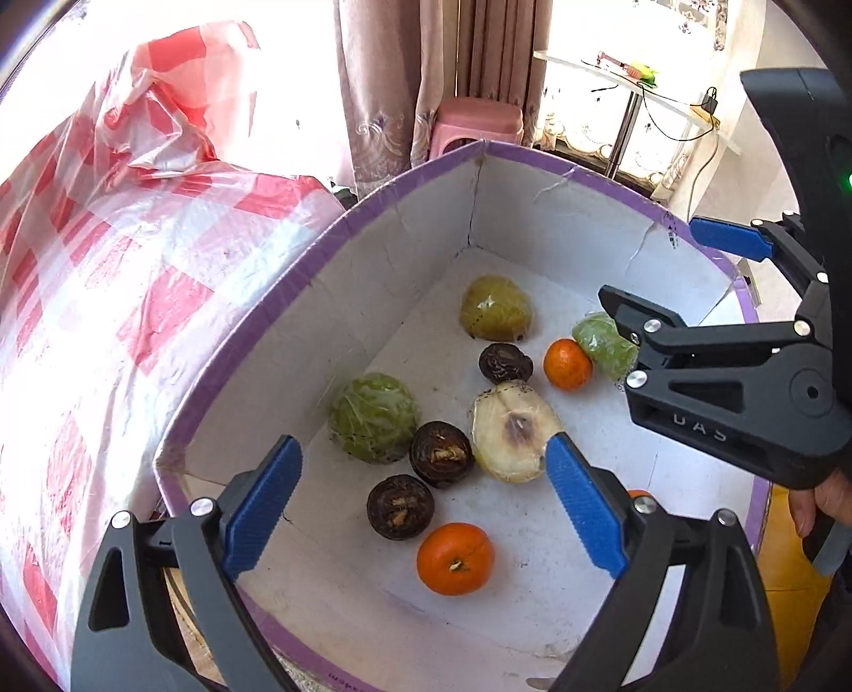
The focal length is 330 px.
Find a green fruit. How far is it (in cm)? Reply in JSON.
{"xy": [374, 417], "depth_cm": 19.1}
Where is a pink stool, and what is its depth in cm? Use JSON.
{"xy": [463, 116], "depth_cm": 81.5}
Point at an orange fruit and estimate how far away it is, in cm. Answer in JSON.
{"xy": [457, 555], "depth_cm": 14.7}
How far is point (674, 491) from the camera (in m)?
0.19
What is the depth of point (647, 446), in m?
0.21
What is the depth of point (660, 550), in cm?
4.7
